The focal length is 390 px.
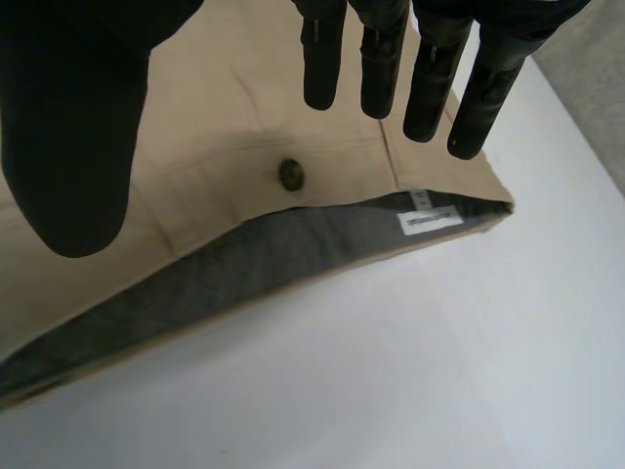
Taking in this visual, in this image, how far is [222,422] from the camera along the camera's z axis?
0.521 feet

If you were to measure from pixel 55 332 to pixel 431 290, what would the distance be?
0.21 metres

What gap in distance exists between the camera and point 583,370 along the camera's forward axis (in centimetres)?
32.4

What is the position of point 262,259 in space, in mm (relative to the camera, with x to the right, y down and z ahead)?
(-23, 14, 193)

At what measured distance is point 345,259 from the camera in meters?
0.23

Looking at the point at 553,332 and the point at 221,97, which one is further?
the point at 553,332

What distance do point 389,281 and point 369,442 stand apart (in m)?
0.09

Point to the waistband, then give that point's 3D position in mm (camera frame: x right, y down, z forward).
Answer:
(234, 194), at (-37, -18, 191)

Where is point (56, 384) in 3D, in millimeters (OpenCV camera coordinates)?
(-88, 53, 133)

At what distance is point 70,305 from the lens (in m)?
0.14

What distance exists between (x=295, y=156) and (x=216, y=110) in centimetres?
5.1

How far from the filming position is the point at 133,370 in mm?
150

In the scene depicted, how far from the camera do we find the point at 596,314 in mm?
380

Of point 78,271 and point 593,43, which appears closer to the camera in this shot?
point 78,271

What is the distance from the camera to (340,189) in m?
0.24

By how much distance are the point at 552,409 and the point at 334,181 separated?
23.3 cm

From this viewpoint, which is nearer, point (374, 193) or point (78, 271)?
point (78, 271)

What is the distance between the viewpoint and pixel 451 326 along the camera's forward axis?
0.844 ft

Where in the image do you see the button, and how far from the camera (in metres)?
(289, 174), 0.217 metres
